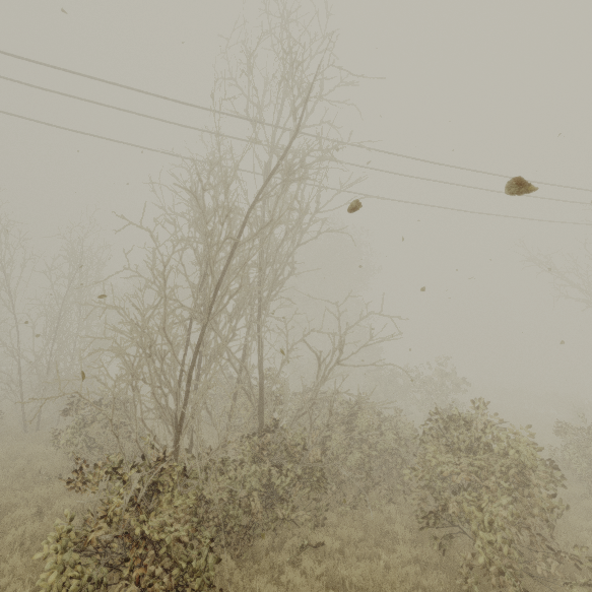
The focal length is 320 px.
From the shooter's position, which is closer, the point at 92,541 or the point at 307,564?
the point at 92,541

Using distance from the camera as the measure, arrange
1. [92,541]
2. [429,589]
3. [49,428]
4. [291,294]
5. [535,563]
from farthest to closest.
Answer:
[291,294]
[49,428]
[535,563]
[429,589]
[92,541]

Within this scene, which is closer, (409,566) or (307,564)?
(307,564)

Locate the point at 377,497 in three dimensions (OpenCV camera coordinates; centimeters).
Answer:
(226, 562, 936)

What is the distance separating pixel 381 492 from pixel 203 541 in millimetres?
6284

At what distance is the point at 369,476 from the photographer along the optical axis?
9.35 meters

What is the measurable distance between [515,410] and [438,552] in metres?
26.1

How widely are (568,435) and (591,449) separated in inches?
24.8

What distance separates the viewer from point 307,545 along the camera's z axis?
702 centimetres

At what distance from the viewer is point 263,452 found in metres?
7.63

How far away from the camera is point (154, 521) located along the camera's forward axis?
15.3ft

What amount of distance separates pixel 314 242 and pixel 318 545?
1071 inches

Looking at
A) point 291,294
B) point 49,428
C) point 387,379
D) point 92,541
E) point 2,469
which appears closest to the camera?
point 92,541

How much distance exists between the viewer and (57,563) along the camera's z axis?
443 centimetres

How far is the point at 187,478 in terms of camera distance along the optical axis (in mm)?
5723

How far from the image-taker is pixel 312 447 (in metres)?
7.50

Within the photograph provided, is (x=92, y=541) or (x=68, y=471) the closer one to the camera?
(x=92, y=541)

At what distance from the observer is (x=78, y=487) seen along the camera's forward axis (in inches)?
201

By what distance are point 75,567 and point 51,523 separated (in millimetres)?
4360

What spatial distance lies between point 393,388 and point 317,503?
15.6 metres

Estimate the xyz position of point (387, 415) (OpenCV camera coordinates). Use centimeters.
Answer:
(324, 427, 1183)
